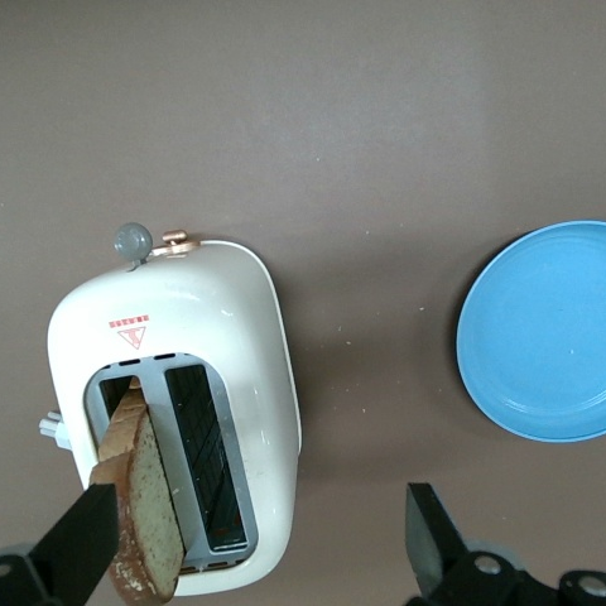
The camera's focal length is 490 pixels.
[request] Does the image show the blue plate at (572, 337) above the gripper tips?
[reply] Yep.
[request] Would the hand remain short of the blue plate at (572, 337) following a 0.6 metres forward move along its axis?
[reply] Nope.
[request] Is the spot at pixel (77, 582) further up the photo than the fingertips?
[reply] Nope.
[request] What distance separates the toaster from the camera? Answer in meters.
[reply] 0.281 metres.
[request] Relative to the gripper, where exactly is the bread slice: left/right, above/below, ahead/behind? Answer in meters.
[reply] 0.068 metres to the left / 0.081 metres down / 0.083 metres forward.
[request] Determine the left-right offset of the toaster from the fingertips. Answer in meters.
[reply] 0.054 metres to the left.
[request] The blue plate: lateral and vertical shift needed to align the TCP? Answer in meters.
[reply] 0.261 metres to the right / 0.012 metres up.
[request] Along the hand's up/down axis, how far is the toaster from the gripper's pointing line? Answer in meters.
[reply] 0.044 metres up.
